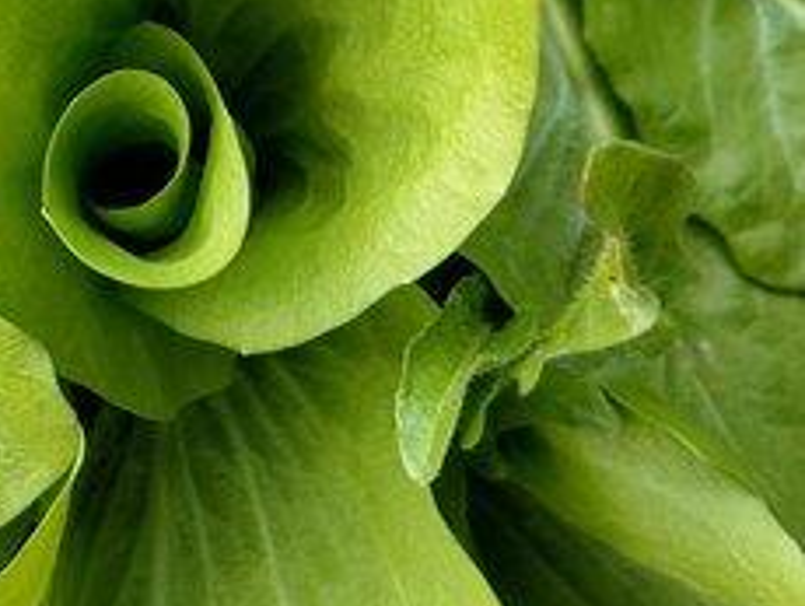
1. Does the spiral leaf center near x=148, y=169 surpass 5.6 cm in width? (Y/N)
N
